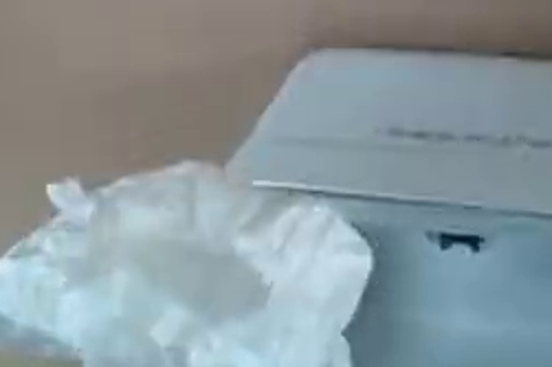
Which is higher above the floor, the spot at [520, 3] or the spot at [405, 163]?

the spot at [405, 163]

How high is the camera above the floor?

~0.300 meters

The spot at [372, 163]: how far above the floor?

~0.104 meters

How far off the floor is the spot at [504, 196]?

~0.114 meters

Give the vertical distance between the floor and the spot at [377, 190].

~0.119 meters

